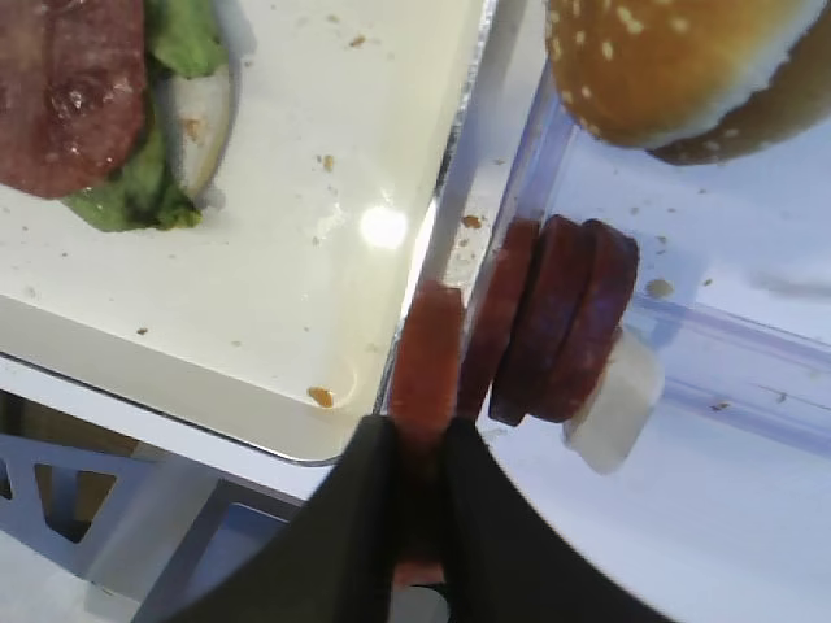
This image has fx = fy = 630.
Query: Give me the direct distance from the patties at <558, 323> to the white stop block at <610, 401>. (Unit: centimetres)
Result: 2.9 centimetres
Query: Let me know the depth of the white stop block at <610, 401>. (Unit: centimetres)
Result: 17.1 centimetres
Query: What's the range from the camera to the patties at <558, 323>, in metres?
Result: 0.160 metres
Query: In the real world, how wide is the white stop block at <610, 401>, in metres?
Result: 0.016 metres
